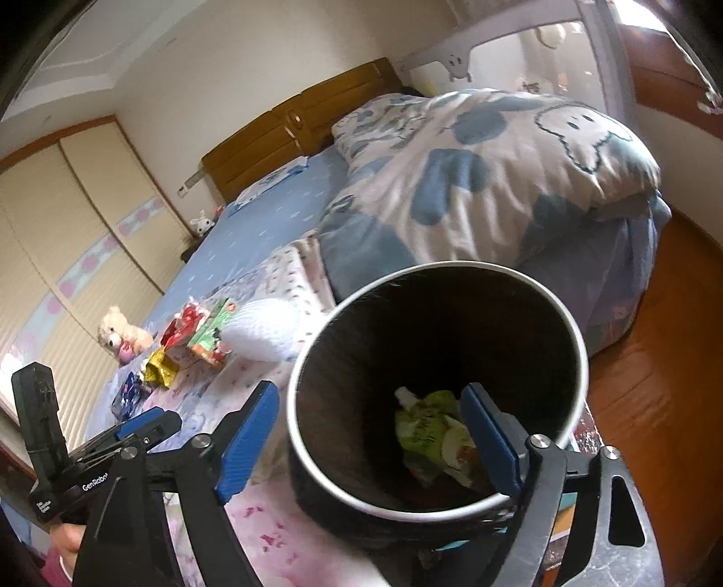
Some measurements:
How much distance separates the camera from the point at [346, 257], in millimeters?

360 millimeters.

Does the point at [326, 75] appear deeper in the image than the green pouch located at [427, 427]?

Yes.

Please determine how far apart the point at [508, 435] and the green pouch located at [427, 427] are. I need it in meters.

0.197 meters.

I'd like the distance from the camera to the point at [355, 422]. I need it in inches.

9.3 inches.

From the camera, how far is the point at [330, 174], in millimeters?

1190 millimeters.

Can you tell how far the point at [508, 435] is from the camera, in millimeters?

74 millimeters.

